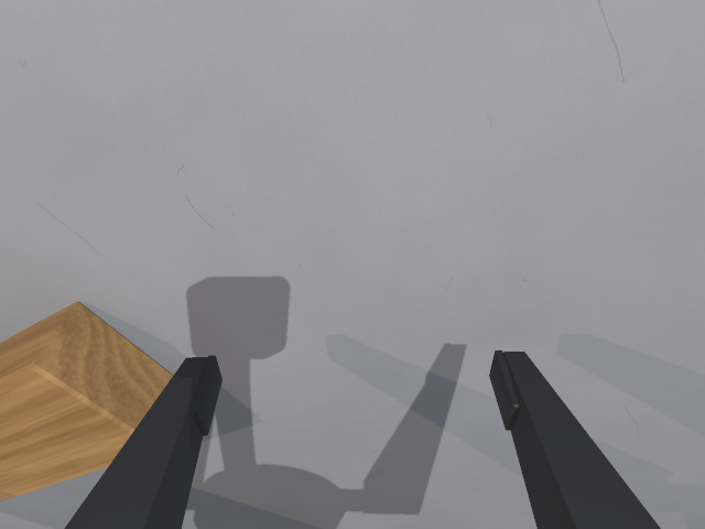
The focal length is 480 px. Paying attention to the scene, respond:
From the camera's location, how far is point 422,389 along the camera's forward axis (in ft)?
0.63

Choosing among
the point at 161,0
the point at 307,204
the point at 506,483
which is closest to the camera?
the point at 161,0

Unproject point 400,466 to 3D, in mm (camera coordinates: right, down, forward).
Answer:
(23, 99, 233)

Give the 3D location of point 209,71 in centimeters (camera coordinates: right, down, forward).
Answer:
(-3.5, -4.7, 11.7)

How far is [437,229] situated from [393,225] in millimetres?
13

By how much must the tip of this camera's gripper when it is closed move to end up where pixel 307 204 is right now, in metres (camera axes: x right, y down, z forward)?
(-0.014, -0.047, 0.000)

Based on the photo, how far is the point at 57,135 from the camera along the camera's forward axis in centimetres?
13.0

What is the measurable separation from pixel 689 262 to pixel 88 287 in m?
0.20

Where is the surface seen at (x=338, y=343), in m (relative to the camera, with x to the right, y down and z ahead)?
(-0.005, 0.029, 0.178)

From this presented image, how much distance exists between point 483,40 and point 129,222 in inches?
4.44

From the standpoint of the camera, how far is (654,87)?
0.372ft

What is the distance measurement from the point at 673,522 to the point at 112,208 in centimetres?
30.9

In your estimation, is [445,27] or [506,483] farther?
[506,483]

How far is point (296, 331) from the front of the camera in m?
0.17

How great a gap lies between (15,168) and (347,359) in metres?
0.12

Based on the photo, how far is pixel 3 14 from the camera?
11.1 centimetres

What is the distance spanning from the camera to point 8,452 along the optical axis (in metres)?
0.18

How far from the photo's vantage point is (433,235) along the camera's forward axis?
0.14 meters

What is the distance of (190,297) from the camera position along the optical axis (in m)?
0.17

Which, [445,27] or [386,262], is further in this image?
[386,262]

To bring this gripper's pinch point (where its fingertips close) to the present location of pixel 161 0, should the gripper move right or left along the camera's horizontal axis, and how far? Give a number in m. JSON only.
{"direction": "left", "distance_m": 0.044}

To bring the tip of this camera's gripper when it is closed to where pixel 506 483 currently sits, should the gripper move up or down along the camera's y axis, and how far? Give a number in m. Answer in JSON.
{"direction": "down", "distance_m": 0.080}

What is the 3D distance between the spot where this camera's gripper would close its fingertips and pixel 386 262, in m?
0.03

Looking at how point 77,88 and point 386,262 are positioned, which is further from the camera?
point 386,262

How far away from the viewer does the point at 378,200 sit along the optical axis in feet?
0.45

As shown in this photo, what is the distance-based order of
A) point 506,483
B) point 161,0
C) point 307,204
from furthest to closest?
point 506,483 > point 307,204 > point 161,0

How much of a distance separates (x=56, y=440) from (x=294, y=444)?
98 mm
